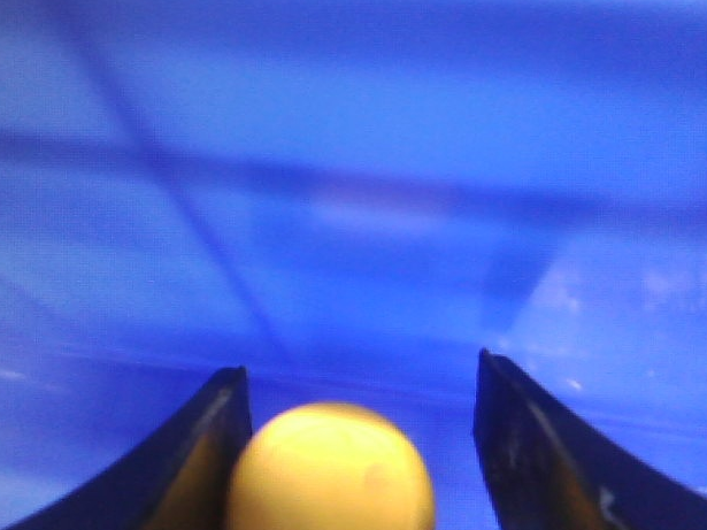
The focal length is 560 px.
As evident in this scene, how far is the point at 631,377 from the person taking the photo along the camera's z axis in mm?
123

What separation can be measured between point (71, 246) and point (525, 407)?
0.287 feet

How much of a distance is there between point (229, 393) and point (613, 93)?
0.277 feet

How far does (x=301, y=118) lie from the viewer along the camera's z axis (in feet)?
0.227

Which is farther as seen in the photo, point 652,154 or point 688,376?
point 688,376

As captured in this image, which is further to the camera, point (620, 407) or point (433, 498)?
point (620, 407)

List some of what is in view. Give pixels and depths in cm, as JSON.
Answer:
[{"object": "yellow button", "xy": [330, 475], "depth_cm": 10.0}]

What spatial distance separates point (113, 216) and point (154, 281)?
0.023 m

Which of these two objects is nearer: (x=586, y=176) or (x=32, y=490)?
(x=586, y=176)

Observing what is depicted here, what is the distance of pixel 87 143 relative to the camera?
0.260 ft

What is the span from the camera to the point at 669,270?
0.086 metres

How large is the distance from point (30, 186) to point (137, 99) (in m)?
0.033

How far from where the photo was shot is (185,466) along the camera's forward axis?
89 mm

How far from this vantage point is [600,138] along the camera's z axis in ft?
0.214

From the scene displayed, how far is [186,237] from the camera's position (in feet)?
0.323

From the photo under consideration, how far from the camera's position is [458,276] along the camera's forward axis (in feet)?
0.317

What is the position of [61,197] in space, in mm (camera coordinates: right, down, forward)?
(-47, -11, 92)

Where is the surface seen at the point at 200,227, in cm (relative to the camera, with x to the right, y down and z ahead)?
(-2.6, -0.6, 9.5)
